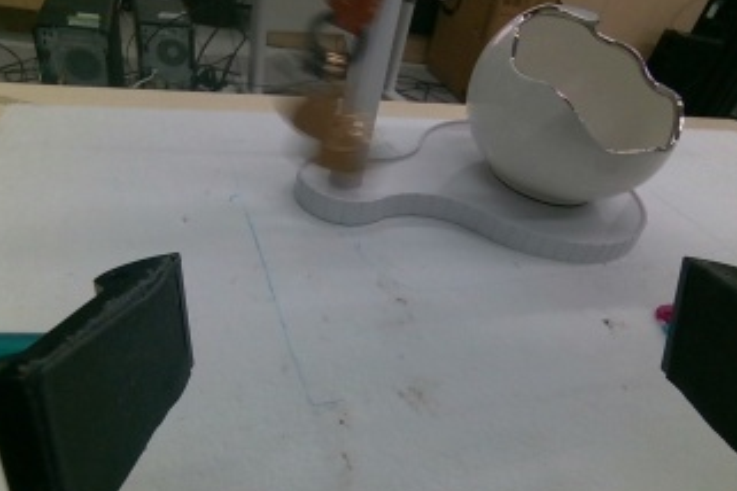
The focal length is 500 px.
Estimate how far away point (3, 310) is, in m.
0.198
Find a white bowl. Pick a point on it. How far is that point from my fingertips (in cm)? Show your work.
Where the fingertips would meet: at (419, 280), depth ≈ 11.4 cm
White bowl: at (577, 120), depth ≈ 27.1 cm
Forward = object depth - fingertip depth = 27.1 - 11.4 = 15.7 cm
Right of the fingertips ≈ 10.0 cm
Down from the fingertips ≈ -7.7 cm
Total distance = √(forward² + right² + down²) = √(15.7² + 10.0² + (-7.7)²) = 20.1 cm
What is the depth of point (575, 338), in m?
0.254
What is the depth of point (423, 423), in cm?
19.7
